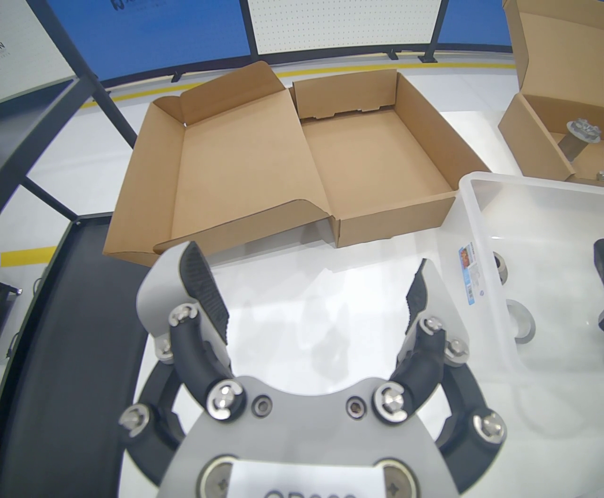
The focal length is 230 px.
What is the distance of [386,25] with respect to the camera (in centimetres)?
133.3

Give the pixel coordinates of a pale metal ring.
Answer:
(522, 321)

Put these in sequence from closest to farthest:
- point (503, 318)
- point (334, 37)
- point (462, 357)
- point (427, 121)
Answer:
point (462, 357), point (503, 318), point (427, 121), point (334, 37)

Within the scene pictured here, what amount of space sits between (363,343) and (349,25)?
188.2 cm

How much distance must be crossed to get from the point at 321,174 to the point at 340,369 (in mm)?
279

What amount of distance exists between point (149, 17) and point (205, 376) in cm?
188.0

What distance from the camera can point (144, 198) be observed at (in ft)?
0.878

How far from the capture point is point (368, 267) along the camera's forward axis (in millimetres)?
280

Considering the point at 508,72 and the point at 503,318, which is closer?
the point at 503,318

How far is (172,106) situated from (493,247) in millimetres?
524

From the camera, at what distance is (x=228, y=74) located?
354 millimetres

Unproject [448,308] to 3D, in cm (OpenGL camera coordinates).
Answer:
(6.1, -2.3, -9.0)

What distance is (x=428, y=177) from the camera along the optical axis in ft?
1.124

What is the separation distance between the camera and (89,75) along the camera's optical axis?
0.308 m

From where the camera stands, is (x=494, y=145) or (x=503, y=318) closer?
(x=503, y=318)

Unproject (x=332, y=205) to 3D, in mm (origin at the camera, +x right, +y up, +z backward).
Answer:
(52, 66, -331)

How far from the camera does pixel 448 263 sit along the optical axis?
0.862 ft

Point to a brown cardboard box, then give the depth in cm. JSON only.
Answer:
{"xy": [377, 155], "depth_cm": 37.5}

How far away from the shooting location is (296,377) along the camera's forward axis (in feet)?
0.759
